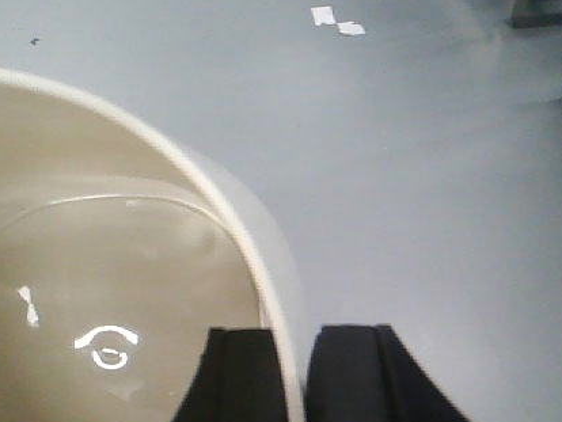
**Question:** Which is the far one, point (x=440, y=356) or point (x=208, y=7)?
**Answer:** Point (x=208, y=7).

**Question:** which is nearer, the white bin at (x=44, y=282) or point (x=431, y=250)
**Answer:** The white bin at (x=44, y=282).

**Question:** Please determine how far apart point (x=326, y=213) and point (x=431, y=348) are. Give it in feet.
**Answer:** Roughly 1 ft.

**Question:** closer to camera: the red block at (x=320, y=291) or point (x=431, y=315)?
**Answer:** I'd need a view that shows the red block, and this one doesn't.

